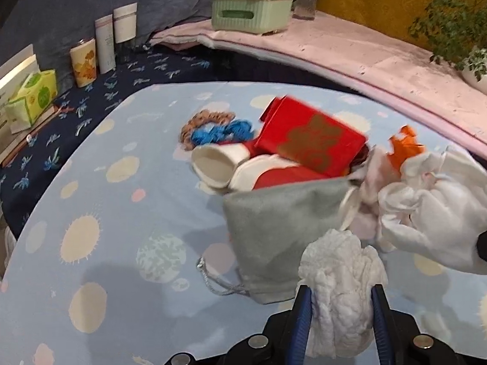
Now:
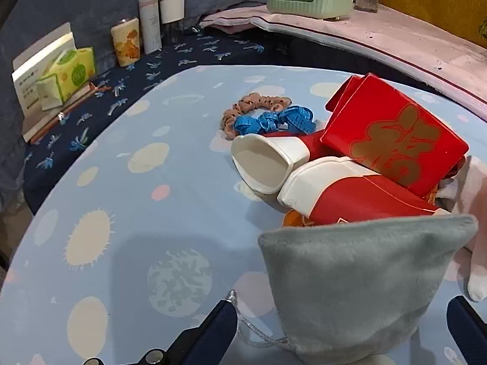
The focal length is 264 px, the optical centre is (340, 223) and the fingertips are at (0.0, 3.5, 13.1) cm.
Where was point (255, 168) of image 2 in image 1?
[210, 170]
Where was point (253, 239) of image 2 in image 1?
[213, 221]
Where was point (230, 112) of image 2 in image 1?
[186, 128]
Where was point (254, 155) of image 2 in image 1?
[209, 160]
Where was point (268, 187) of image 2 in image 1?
[221, 183]
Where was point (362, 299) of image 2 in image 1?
[283, 235]
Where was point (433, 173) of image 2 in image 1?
[340, 161]
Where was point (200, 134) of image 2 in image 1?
[164, 147]
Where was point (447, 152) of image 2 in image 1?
[348, 144]
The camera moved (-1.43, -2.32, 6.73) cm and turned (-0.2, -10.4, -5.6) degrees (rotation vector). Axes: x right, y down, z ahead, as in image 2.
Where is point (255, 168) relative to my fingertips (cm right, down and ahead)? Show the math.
Same point in image 1: (210, 170)
Lens distortion: too large to triangulate
Estimated depth ≈ 19.5 cm
Right of the camera ≈ -6.6 cm
Down from the camera ≈ -4.3 cm
From the fingertips = (right, down, depth) - fingertips = (-6.6, -4.3, 19.5) - (0.0, 3.5, 13.1) = (-6.6, -7.8, 6.4) cm
Would the fingertips close on that exact spot? no
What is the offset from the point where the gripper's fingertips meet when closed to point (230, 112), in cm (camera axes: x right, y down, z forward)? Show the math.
Same point in image 1: (186, 128)
Lens distortion: too large to triangulate
Estimated depth ≈ 24.2 cm
Right of the camera ≈ -11.6 cm
Down from the camera ≈ -11.6 cm
From the fingertips = (right, down, depth) - fingertips = (-11.6, -11.6, 24.2) - (0.0, 3.5, 13.1) = (-11.6, -15.1, 11.1) cm
Would the fingertips close on that exact spot? no
